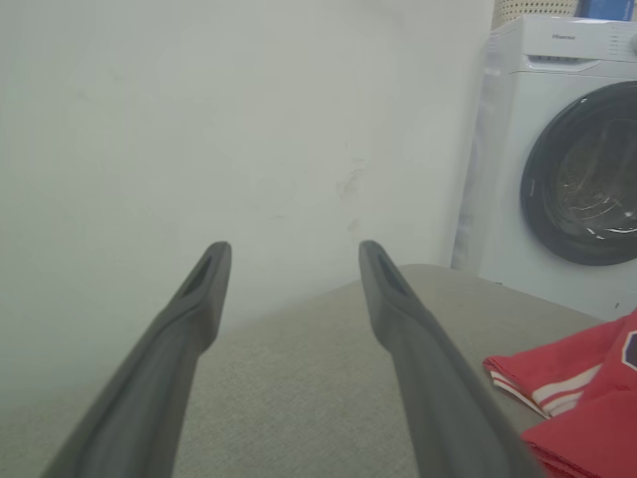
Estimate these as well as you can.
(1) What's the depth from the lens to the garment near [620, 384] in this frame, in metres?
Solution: 0.266 metres
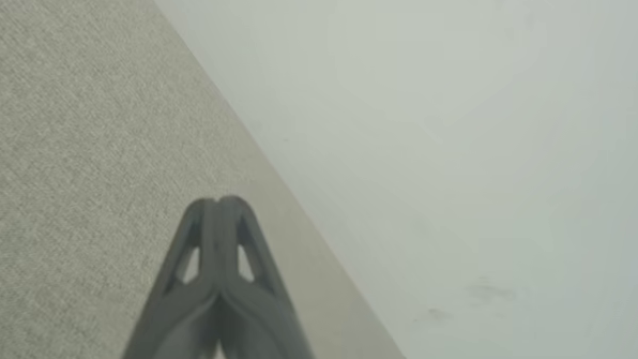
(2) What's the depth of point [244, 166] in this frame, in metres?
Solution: 0.403 metres
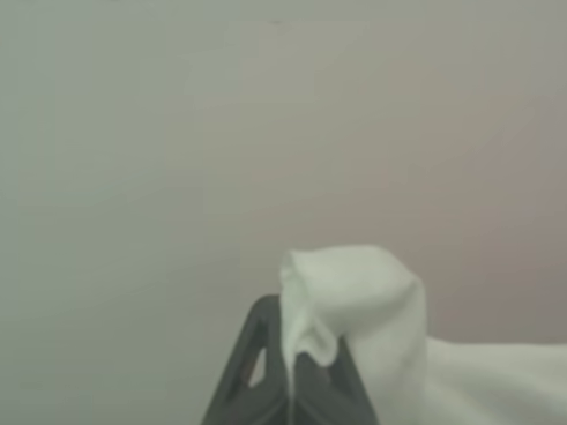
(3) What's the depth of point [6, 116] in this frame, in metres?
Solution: 0.271 metres
